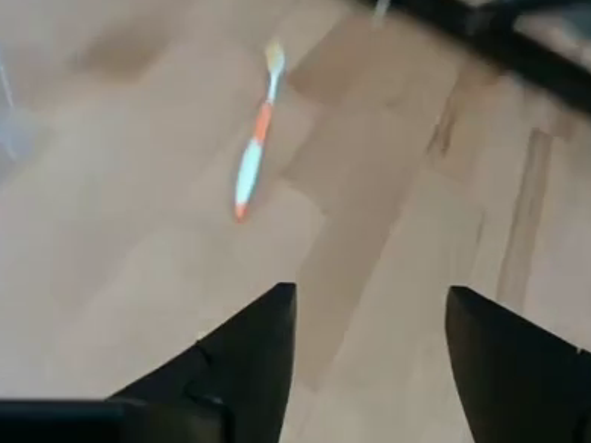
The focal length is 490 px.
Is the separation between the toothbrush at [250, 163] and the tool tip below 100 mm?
no
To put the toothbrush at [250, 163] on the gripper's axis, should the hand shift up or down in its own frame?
down
